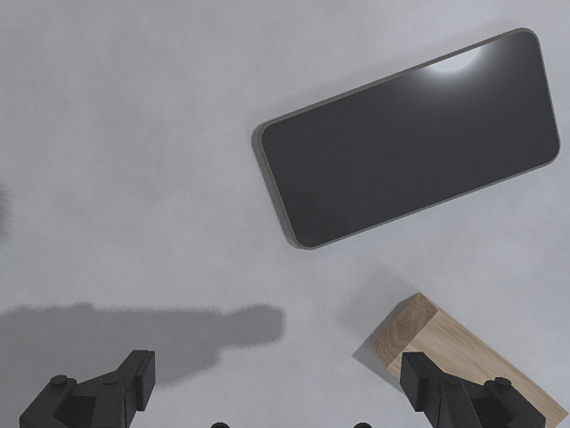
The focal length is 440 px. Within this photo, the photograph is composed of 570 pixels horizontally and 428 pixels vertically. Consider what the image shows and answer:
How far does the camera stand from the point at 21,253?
238 mm

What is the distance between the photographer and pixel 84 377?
0.256m

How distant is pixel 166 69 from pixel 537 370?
280 mm

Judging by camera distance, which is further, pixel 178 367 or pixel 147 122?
pixel 178 367

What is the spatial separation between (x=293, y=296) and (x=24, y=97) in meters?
0.178

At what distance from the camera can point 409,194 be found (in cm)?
24.0

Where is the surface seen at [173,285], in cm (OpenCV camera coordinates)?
(-6.3, 4.1, 24.9)

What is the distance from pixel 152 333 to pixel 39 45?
0.164 metres

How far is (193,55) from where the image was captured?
0.735 ft

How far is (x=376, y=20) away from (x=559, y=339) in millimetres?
217

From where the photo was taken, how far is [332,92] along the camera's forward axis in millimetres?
234

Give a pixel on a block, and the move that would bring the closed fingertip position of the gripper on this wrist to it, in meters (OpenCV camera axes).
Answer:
(456, 353), offset (0.094, 0.021, 0.086)

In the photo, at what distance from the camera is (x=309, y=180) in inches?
9.22

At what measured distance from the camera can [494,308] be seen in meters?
0.268

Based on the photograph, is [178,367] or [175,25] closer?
[175,25]

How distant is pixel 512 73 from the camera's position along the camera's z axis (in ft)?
0.758

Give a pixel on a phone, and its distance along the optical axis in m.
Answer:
(412,139), 0.234 m

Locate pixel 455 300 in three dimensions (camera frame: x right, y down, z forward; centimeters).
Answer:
(10.0, 5.1, 26.5)
